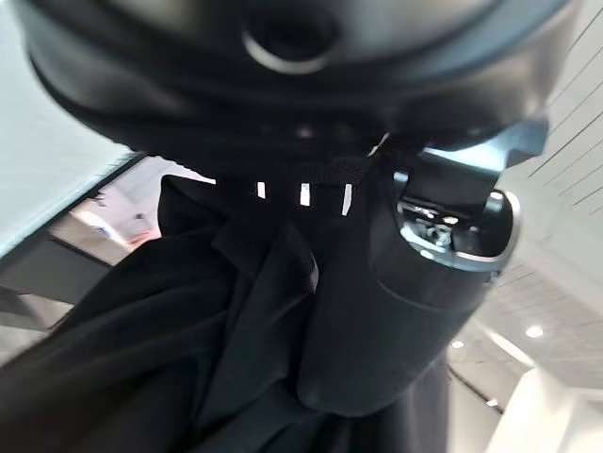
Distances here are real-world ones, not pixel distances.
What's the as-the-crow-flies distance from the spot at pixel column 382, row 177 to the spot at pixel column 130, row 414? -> 9 centimetres
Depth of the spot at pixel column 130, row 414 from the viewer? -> 8 centimetres
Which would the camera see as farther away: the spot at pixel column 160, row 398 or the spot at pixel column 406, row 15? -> the spot at pixel column 160, row 398
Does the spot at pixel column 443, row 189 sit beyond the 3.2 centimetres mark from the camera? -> yep
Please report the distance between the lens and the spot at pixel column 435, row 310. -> 6 centimetres
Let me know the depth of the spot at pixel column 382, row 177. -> 7 centimetres
